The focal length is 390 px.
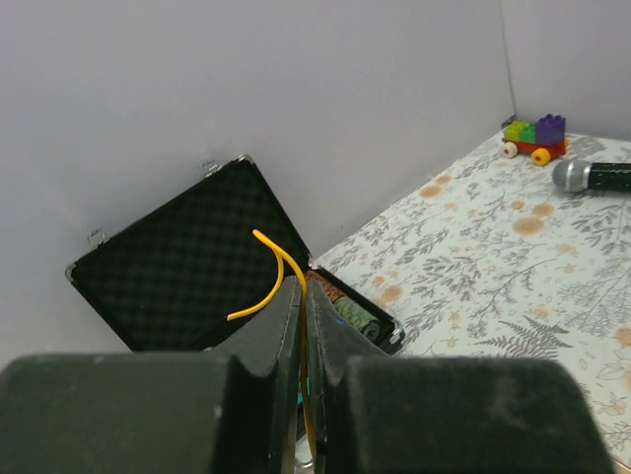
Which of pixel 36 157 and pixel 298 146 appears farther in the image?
pixel 298 146

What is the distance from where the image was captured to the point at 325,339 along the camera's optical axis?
0.284 feet

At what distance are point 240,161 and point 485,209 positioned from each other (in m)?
0.400

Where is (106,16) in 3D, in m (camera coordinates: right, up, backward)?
(-0.249, 0.278, -0.474)

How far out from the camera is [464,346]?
18.04 inches

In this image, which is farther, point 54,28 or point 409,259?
point 409,259

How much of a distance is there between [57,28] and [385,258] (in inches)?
21.34

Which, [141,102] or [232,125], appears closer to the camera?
[141,102]

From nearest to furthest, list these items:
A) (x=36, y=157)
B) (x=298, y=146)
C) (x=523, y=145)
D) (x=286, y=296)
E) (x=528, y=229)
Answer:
(x=286, y=296) → (x=36, y=157) → (x=528, y=229) → (x=298, y=146) → (x=523, y=145)

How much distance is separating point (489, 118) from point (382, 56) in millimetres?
303

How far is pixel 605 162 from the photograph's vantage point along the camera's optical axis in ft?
1.785

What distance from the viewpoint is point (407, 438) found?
32 mm

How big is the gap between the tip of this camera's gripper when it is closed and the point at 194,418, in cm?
11.4

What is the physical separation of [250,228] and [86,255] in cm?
22.9

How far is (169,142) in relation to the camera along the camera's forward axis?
0.554 meters

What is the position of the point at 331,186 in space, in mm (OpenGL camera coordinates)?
(43, 97, -695)

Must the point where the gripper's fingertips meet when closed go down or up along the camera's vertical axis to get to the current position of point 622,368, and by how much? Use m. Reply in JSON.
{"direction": "down", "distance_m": 0.107}

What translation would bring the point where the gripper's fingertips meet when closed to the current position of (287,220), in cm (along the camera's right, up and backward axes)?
(-3.1, 5.0, -46.9)

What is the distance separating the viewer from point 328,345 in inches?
3.26

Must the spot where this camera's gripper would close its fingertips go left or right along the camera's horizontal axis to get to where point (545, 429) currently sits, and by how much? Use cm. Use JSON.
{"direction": "right", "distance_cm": 2.0}

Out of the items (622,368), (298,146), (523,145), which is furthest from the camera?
(523,145)

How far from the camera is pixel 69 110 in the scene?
1.606 ft

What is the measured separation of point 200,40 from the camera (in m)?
0.527

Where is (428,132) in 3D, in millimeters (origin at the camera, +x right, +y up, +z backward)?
(234, 208, -746)

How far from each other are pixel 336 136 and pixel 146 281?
0.385 meters

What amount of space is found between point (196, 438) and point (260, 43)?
611 mm

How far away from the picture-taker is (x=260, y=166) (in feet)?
2.049
